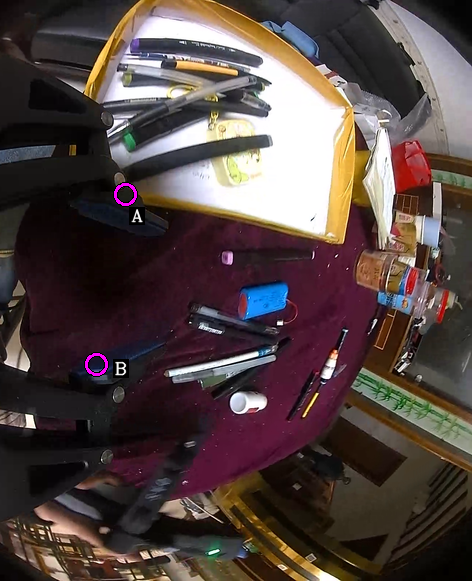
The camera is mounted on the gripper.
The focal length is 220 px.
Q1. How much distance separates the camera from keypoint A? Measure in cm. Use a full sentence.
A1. The camera sees keypoint A at a depth of 7.8 centimetres.

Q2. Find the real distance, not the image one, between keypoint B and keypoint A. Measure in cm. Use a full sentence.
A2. The direct distance between keypoint B and keypoint A works out to 6.7 centimetres.

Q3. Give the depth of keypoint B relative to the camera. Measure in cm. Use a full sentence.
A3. Keypoint B lies at roughly 7.0 centimetres from the camera.

